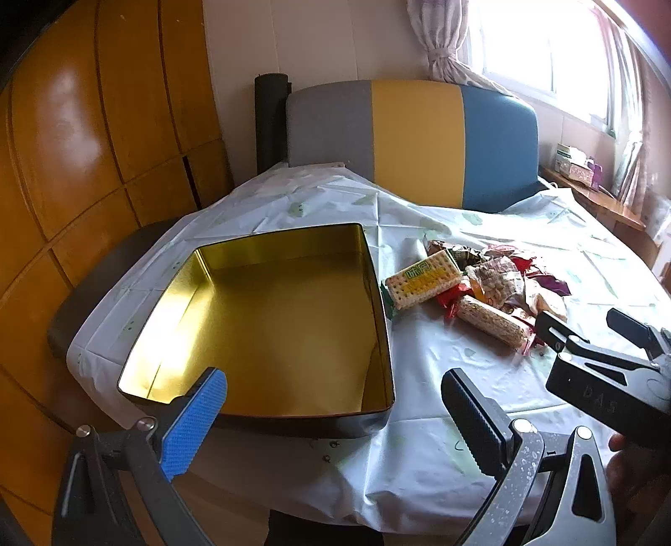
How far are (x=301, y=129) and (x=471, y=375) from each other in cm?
109.8

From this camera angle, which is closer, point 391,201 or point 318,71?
point 391,201

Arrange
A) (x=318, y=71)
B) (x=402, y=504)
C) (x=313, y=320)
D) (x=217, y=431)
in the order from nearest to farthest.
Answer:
1. (x=402, y=504)
2. (x=217, y=431)
3. (x=313, y=320)
4. (x=318, y=71)

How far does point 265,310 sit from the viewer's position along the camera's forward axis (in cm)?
33.0

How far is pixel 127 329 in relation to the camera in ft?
1.07

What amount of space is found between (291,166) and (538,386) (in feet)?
3.71

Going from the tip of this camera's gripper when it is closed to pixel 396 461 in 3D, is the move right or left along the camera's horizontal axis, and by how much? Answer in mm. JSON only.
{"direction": "right", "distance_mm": 53}

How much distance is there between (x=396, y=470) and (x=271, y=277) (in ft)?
1.00

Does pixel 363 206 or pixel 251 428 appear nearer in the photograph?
pixel 251 428

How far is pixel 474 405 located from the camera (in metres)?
0.08

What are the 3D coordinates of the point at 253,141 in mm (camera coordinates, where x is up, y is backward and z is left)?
(867, -1246, 454)

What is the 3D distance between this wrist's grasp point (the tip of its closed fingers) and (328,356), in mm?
142

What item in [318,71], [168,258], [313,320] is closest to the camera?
[313,320]

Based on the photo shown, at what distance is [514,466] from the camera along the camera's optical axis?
0.147 ft

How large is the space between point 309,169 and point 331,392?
0.84m

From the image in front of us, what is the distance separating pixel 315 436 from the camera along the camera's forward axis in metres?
0.19

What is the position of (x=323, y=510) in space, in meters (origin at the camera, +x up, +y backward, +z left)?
(-0.176, -0.155, 0.008)

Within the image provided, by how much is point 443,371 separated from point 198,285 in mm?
377

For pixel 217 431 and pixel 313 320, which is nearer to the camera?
pixel 217 431

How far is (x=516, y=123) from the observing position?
27.31 inches

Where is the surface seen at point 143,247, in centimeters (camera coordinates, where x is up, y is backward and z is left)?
(12.9, -57.7, 53.6)

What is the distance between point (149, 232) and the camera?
2.169 feet

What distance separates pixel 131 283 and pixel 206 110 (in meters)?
1.17

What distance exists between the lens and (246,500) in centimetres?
16.1

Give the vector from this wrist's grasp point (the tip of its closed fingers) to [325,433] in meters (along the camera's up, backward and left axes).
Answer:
(-0.078, -0.056, 0.006)

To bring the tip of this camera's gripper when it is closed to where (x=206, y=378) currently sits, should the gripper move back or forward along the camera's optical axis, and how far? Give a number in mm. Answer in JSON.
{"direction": "back", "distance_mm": 37}

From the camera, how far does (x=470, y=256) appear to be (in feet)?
1.05
